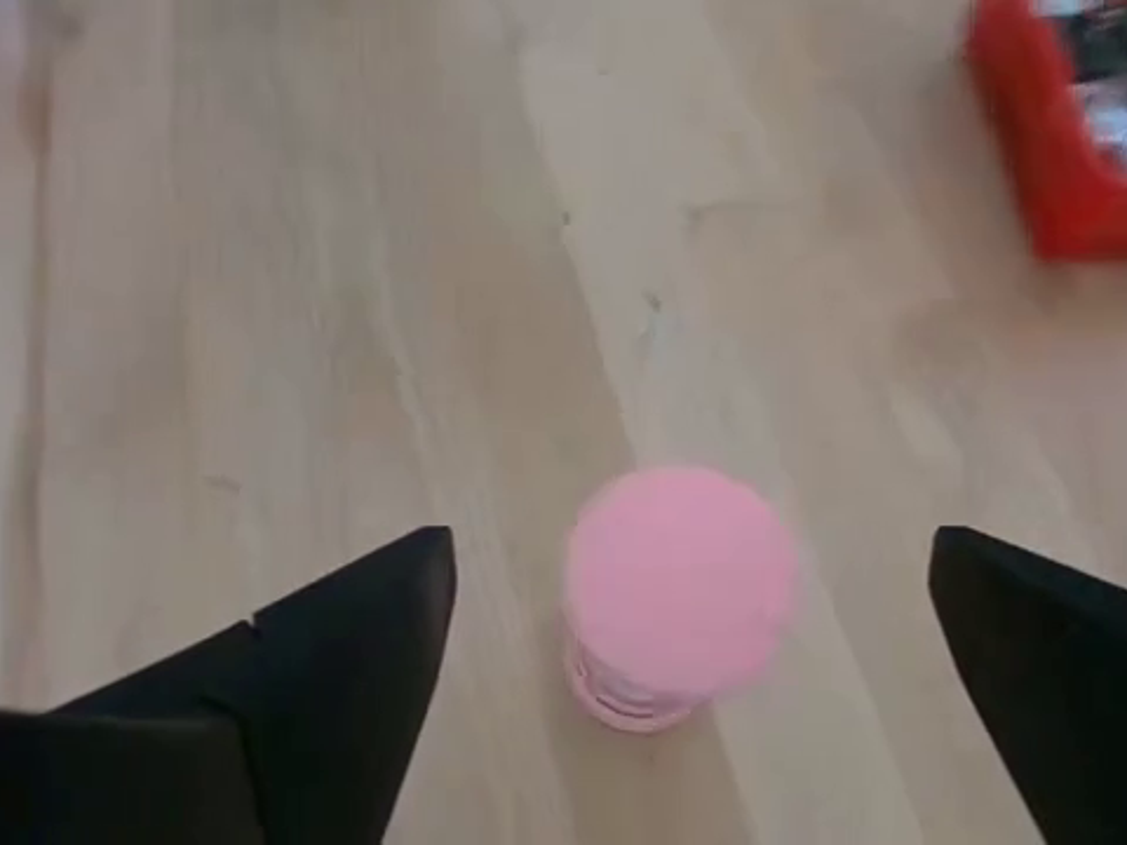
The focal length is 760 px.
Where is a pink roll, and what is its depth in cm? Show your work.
Pixel: (679, 543)
Edge pixels: (567, 599), (792, 599)
Apparent size = 792 - 567 = 225 px
True size ≈ 4.1 cm
Depth = focal length · true size / apparent size = 760 · 4.1 / 225 = 13.8 cm
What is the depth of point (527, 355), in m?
0.27
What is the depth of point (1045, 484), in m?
0.26
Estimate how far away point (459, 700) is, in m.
0.22
